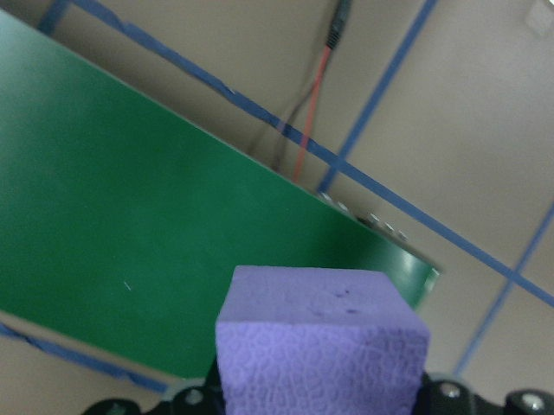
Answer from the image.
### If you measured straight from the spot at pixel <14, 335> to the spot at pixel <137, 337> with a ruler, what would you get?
110mm

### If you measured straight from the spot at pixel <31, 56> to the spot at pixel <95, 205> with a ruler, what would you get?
88mm

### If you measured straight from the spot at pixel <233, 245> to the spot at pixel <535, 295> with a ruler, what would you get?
337mm

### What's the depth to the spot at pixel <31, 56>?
217mm

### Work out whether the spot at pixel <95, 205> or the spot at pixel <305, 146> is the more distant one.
the spot at pixel <305, 146>

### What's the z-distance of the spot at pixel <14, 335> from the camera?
291mm

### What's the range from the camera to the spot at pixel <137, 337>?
255mm

